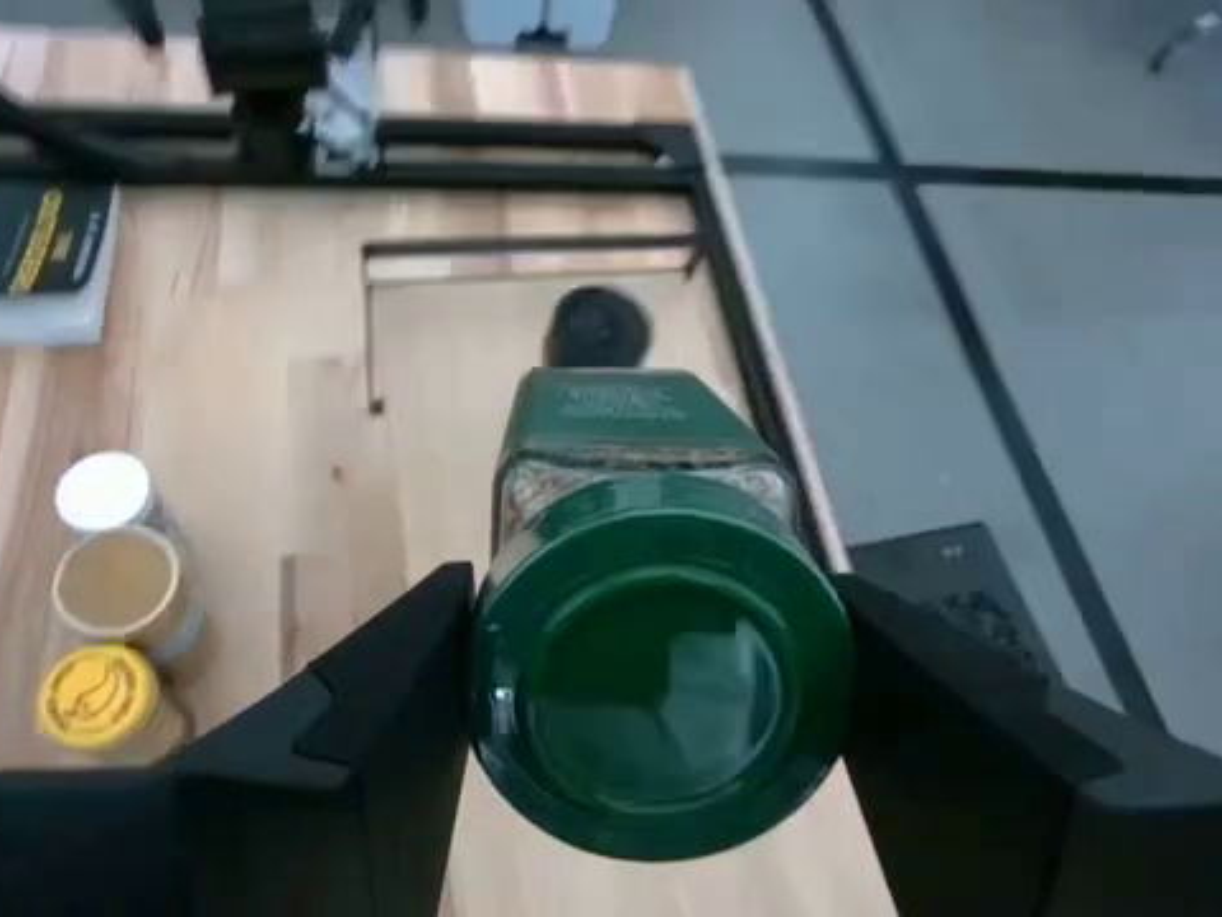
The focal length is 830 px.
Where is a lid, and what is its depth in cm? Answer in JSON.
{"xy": [100, 689], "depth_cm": 38.5}
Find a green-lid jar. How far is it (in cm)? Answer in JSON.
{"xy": [660, 676], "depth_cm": 9.0}
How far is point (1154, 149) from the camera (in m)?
2.329
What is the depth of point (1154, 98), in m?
2.455
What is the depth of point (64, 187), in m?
0.633
